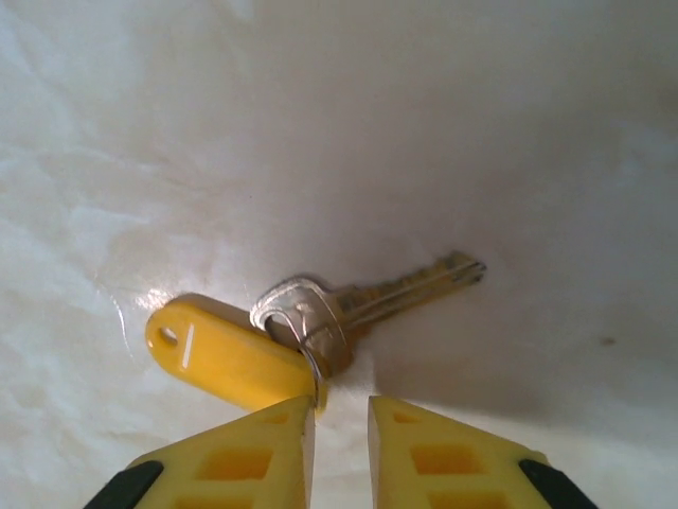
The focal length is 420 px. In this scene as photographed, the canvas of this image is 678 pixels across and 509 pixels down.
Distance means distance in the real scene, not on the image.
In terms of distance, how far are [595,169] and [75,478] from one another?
0.17 meters

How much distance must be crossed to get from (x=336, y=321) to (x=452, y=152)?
0.04 m

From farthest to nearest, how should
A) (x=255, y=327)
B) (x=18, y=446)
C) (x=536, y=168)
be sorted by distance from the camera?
(x=18, y=446) → (x=255, y=327) → (x=536, y=168)

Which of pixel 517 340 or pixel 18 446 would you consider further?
pixel 18 446

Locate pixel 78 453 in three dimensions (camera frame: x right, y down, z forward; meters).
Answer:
(-0.080, 0.059, 0.126)

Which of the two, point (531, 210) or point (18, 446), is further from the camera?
point (18, 446)

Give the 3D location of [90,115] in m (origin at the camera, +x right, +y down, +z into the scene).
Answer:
(-0.056, -0.032, 0.093)

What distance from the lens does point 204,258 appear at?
98mm

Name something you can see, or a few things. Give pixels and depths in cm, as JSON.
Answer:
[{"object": "table", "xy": [530, 127], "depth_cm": 7.8}]

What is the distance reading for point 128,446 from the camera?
0.12 meters

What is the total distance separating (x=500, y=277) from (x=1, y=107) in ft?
0.39

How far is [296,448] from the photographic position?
69mm

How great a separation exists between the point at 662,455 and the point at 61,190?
153 millimetres

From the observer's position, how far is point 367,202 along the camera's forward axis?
3.45 inches

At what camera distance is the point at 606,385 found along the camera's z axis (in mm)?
91

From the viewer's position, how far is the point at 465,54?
76 millimetres

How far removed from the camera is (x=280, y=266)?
0.10 metres

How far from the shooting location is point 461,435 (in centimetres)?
7.1
